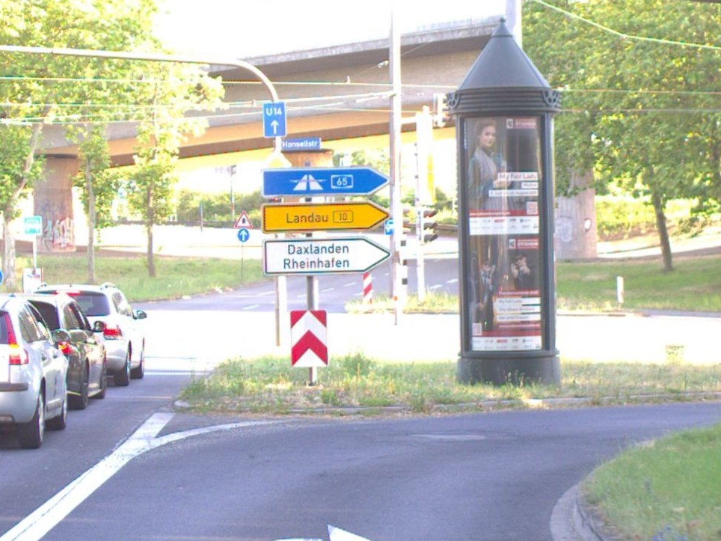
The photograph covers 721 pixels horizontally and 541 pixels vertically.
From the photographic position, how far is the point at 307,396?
30899 mm

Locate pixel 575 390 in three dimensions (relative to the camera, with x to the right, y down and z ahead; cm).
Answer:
(300, 167, 3578)

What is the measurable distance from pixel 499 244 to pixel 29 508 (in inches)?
819

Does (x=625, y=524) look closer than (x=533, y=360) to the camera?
Yes

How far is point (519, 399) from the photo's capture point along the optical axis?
34.2 m

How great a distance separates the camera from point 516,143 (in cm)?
3761

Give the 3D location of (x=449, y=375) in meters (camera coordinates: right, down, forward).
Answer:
(1.37, 1.60, 39.38)

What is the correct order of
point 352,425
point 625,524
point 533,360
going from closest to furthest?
point 625,524 < point 352,425 < point 533,360

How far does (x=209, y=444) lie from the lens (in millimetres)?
24899

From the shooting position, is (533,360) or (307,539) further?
(533,360)

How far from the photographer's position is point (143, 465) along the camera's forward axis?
21.4 m

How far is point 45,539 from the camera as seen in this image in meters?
15.1

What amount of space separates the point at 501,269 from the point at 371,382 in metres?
5.18

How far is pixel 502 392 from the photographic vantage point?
34294 mm

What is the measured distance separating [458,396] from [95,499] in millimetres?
15597

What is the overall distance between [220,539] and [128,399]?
16.9m

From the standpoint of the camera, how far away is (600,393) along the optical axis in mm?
35823

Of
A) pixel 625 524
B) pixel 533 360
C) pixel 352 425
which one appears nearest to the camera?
pixel 625 524

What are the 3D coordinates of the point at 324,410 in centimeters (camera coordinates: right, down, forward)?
(-43, 166, 3061)

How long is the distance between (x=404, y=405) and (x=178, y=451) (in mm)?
8583

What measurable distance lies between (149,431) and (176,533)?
439 inches

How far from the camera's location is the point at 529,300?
37.6m
